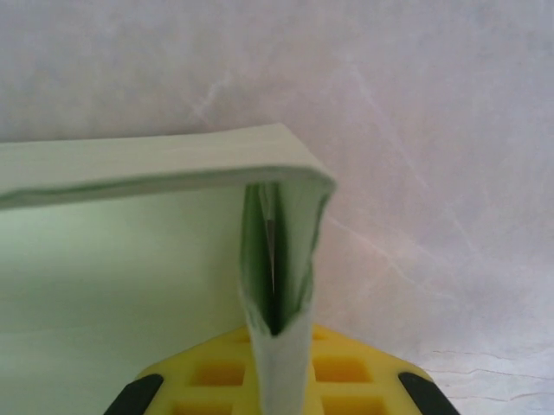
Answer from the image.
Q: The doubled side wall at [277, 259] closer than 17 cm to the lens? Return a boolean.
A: True
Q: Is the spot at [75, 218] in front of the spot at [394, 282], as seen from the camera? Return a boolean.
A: True
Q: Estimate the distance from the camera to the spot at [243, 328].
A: 8.3 cm
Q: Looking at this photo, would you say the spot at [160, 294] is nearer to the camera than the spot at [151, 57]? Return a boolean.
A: False
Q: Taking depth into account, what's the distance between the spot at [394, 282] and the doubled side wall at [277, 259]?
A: 3.8 cm
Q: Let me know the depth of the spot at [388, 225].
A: 8.0 cm
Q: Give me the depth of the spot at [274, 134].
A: 6.1 cm
